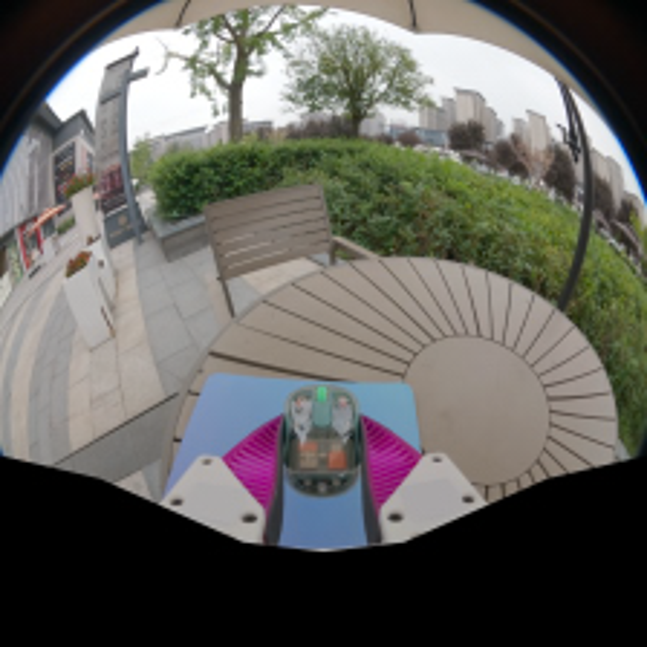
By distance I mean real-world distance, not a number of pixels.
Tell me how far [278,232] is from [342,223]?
1464mm

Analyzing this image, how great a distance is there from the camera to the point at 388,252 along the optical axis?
202.0 cm

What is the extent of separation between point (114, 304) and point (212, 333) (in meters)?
1.360

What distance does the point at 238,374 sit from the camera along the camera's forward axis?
32.3 centimetres

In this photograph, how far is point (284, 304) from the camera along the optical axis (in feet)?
1.454

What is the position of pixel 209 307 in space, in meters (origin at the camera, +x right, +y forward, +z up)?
(-0.850, 1.746, 0.112)

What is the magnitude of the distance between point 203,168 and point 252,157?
699mm

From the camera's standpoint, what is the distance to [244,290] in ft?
6.293

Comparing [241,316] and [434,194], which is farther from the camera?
[434,194]

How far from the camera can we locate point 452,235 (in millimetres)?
1614

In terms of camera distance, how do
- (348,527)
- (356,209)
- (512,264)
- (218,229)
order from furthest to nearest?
(356,209) > (512,264) > (218,229) > (348,527)

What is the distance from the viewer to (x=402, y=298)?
17.73 inches

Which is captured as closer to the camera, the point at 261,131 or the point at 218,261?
the point at 218,261

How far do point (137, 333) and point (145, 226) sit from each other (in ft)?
10.675

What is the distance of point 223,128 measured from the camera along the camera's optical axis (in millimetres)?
3666

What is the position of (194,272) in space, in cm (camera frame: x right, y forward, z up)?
(-123.9, 217.9, 47.8)

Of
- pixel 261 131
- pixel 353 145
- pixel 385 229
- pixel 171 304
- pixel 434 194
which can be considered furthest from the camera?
pixel 261 131

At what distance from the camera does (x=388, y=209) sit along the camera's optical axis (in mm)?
2036

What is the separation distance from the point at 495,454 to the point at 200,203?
338.0cm

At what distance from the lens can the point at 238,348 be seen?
36.2 cm

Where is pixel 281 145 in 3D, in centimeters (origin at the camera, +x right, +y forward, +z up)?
(-59.7, 289.5, 249.6)

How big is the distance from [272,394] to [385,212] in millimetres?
2160

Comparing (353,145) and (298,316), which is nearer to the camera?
(298,316)
